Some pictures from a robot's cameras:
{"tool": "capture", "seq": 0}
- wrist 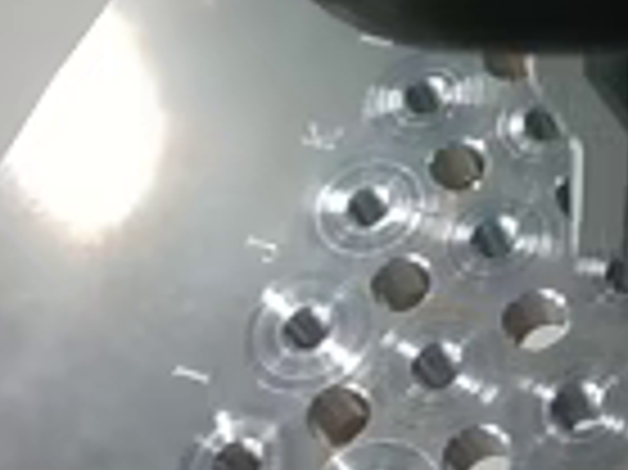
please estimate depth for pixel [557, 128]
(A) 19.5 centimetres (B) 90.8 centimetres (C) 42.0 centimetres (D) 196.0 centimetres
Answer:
A
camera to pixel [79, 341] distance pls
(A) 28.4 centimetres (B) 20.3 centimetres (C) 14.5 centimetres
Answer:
B
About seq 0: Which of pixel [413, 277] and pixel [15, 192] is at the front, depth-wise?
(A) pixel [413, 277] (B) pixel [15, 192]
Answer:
A
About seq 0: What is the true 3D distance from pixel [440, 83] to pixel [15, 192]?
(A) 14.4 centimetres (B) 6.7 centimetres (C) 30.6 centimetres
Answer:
B
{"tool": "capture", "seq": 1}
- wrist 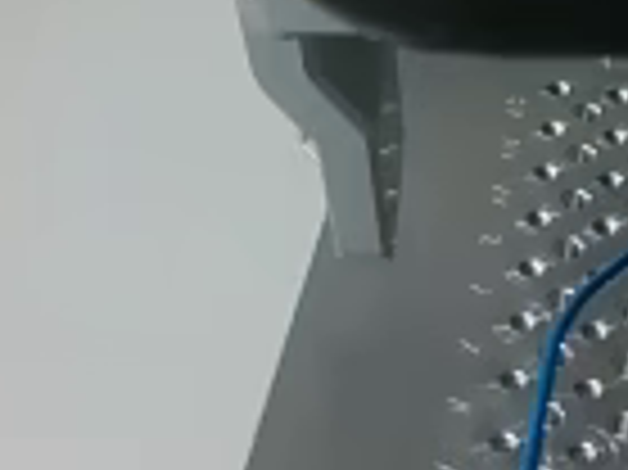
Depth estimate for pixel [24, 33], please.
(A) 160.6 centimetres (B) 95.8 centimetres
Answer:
A
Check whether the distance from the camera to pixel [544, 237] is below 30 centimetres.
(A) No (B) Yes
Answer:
A
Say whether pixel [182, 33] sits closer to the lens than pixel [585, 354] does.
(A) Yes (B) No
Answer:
B
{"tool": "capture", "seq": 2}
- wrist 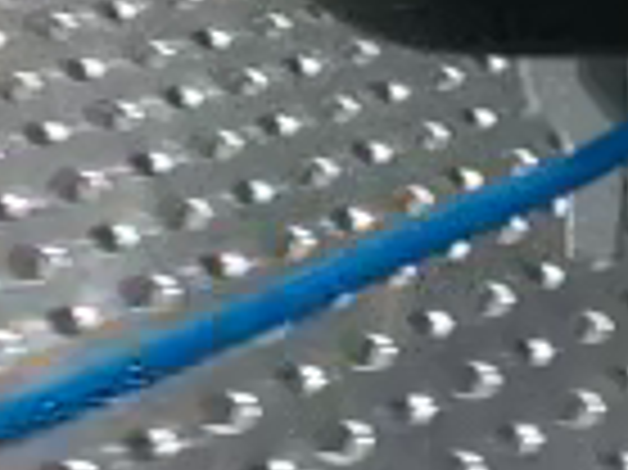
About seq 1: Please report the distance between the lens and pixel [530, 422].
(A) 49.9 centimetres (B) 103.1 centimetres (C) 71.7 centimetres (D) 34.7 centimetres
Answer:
D
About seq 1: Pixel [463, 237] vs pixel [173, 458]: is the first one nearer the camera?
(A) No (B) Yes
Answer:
B
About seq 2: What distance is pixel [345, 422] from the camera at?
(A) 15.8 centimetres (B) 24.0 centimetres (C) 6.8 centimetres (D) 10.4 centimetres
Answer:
B
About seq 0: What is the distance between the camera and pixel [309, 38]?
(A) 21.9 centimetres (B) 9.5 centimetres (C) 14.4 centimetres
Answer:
A
